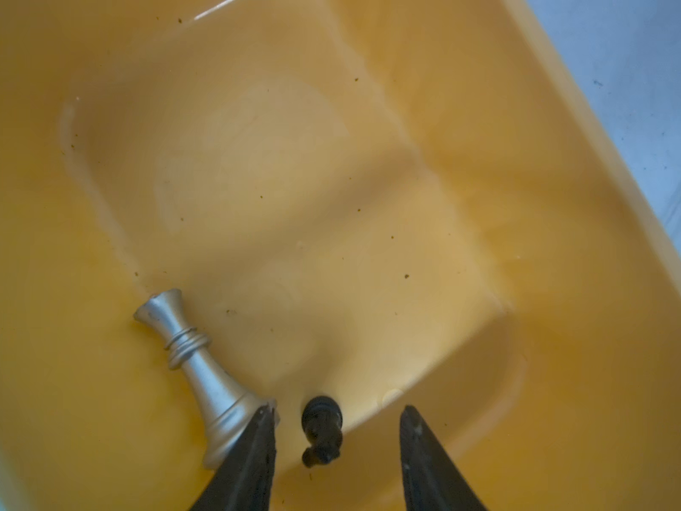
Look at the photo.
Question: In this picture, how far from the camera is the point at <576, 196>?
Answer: I'd estimate 9 centimeters.

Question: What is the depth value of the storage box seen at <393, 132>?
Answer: 13 centimeters, roughly.

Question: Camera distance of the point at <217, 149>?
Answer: 12 centimeters or so.

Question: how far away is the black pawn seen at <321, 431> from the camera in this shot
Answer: 11 centimeters or so.

